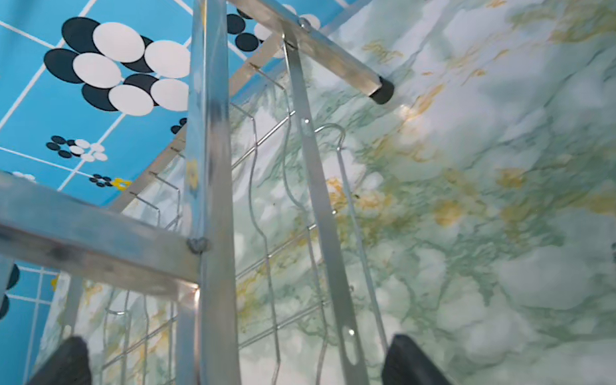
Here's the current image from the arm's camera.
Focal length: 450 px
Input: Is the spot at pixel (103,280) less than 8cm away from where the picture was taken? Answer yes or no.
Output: No.
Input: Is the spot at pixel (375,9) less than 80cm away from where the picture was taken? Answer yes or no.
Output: Yes.
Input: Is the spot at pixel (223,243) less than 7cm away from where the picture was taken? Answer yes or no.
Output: No.
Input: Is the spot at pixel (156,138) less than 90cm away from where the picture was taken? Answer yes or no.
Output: Yes.
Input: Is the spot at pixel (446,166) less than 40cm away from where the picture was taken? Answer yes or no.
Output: Yes.
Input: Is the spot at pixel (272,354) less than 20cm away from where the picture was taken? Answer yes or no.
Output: No.
